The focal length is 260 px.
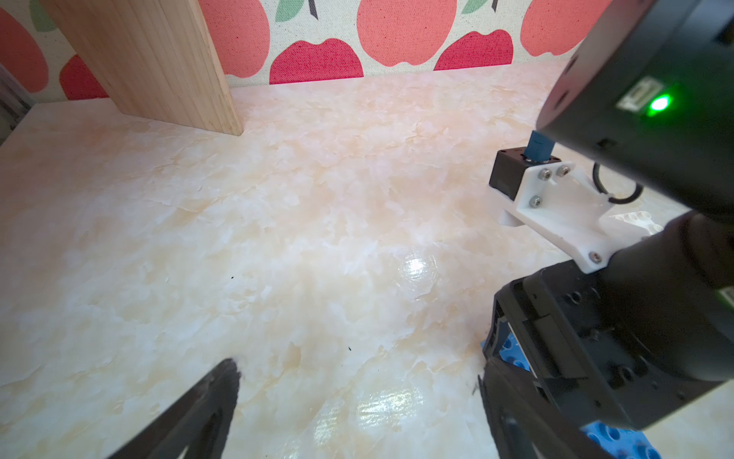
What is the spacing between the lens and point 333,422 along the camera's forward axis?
198mm

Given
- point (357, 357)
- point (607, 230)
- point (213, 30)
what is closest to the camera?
point (607, 230)

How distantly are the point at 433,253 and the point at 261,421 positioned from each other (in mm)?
211

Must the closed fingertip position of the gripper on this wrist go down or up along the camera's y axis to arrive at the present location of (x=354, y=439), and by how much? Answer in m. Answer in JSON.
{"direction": "down", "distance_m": 0.101}

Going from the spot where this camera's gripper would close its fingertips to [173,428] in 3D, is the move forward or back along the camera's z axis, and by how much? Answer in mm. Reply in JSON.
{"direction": "back", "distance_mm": 33}

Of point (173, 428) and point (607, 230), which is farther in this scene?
point (607, 230)

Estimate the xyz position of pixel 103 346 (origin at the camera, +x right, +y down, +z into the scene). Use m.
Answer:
(-0.225, 0.099, 0.222)

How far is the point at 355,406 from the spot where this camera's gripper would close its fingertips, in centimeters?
13.8

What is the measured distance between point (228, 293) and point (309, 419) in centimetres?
13.0

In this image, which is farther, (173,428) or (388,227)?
(388,227)

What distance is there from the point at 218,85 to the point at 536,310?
0.394 m

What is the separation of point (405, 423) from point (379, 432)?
21mm

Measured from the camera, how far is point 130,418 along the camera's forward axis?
7.70 inches

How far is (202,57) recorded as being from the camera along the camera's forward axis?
0.301 meters

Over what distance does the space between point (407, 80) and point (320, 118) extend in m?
0.196

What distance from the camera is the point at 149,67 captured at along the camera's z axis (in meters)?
0.327

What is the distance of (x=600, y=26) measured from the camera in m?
0.088

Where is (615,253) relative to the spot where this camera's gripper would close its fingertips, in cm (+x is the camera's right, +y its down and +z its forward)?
(12.7, -3.7, 3.4)

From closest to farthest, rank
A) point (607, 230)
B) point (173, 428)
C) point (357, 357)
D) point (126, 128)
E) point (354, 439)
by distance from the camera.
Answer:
1. point (173, 428)
2. point (607, 230)
3. point (354, 439)
4. point (357, 357)
5. point (126, 128)

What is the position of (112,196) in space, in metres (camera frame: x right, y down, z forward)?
(-0.305, -0.032, 0.313)

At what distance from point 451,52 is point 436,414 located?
588mm

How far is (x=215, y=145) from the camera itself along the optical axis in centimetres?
37.0

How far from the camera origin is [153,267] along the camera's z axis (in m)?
0.264

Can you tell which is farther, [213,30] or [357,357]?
[213,30]

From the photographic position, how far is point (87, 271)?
0.258 meters

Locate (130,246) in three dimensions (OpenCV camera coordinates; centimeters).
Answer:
(-25.0, 2.2, 27.6)

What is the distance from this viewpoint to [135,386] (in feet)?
0.678
